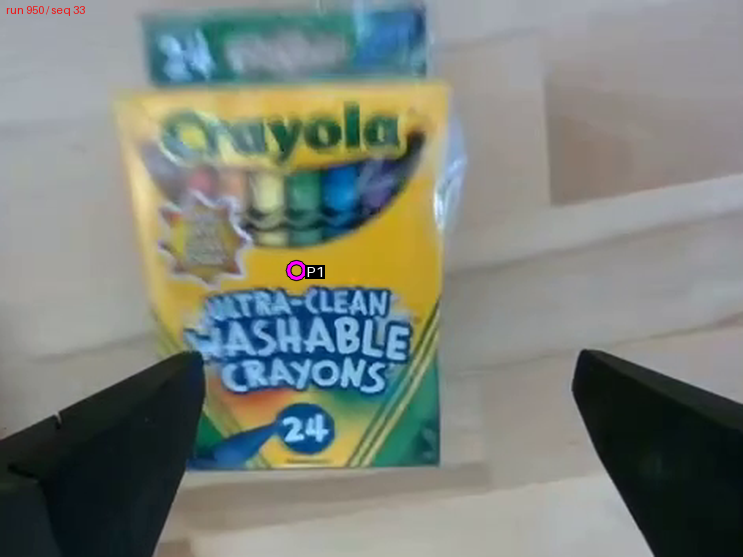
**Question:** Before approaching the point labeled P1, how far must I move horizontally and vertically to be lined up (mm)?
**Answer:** left by 20 / up by 19

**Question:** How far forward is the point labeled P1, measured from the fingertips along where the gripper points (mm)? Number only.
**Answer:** 15

